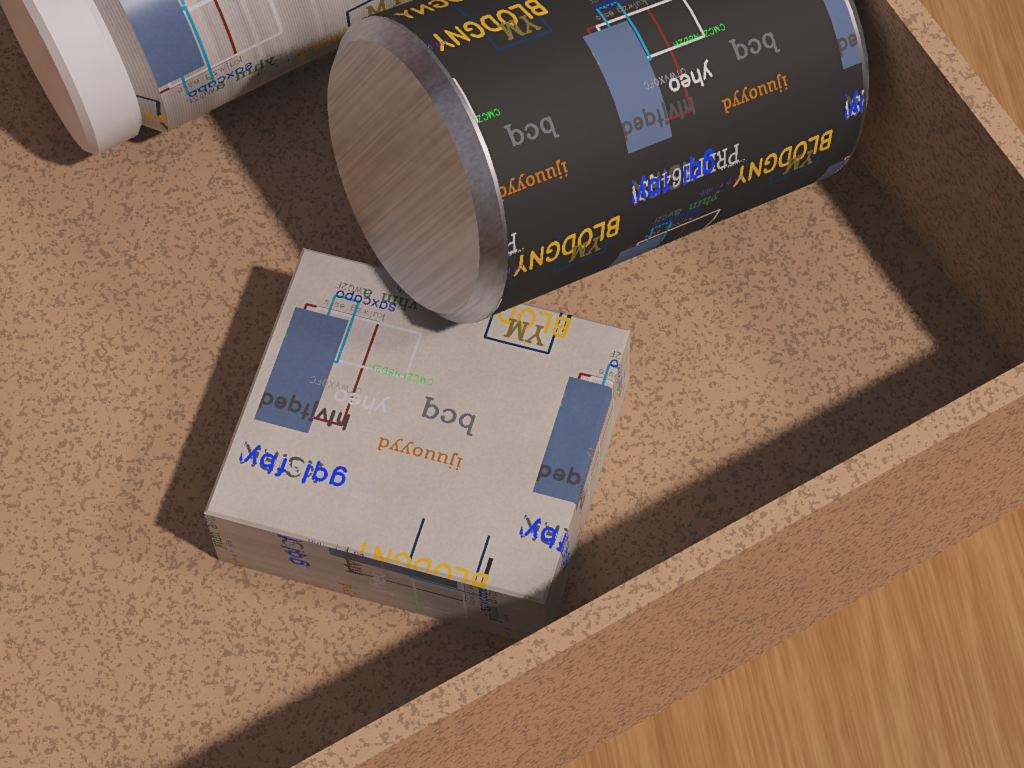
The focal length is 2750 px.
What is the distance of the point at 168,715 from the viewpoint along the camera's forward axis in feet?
2.109

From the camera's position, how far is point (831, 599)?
0.642 metres

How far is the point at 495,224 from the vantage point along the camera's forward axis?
0.602 m

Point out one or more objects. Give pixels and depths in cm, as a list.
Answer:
- can (580, 131): 60.7 cm

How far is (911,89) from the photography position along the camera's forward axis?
0.651 metres

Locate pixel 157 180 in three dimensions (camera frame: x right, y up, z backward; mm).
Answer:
(-91, 52, -706)

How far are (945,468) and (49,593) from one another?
21.4cm

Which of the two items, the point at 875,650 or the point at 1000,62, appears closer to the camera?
the point at 875,650

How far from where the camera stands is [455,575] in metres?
0.625

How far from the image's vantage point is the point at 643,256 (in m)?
0.693

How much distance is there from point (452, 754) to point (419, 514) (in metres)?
0.066

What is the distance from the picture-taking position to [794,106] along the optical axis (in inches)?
25.01

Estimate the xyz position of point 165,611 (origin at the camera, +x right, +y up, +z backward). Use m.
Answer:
(-0.082, -0.054, -0.654)

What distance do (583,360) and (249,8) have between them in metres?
0.119

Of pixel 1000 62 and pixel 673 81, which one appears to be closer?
pixel 673 81

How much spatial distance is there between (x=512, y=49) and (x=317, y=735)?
0.165m

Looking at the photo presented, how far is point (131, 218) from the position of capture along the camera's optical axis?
70.2 centimetres

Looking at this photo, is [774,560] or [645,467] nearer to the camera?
[774,560]
